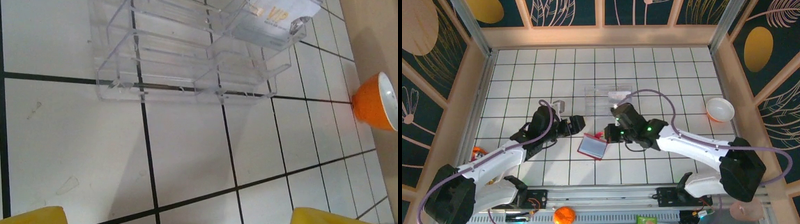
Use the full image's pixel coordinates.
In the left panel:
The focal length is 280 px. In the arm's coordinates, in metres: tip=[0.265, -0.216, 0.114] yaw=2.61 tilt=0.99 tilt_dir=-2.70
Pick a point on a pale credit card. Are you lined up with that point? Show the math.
Pale credit card: at (280, 4)
Going straight down, the gripper lands at: (66, 213)
Error right in the picture ≈ 0.129 m
Error up in the picture ≈ 0.170 m
Picture right, in the arm's axes = (cos(yaw), sin(yaw)) = (cos(2.61), sin(2.61)) = (-0.862, 0.507)
Picture up, in the arm's axes = (-sin(yaw), cos(yaw)) = (-0.507, -0.862)
Move = error right * picture right + error up * picture up = 0.129 * (-0.862, 0.507) + 0.170 * (-0.507, -0.862) = (-0.197, -0.081) m
Goal = tip + move = (0.265, -0.216) + (-0.197, -0.081) = (0.068, -0.297) m
Length of the move = sqrt((-0.197)^2 + (-0.081)^2) = 0.213 m
Lined up (within 0.02 m)? 0.213 >= 0.02, so no
